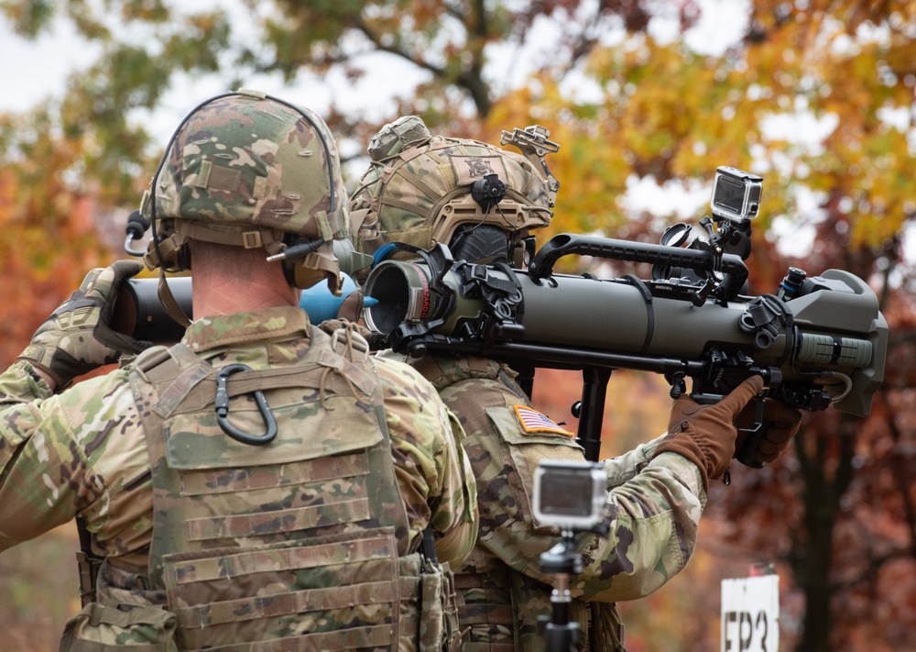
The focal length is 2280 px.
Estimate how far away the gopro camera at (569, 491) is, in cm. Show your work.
Edges: (532, 495), (606, 495)
Real size ≈ 14.3 cm
Size in the image = 606 - 532 = 74 px
Depth = focal length × real size / size in the image = 2280 × 14.3 / 74 = 440.6 cm
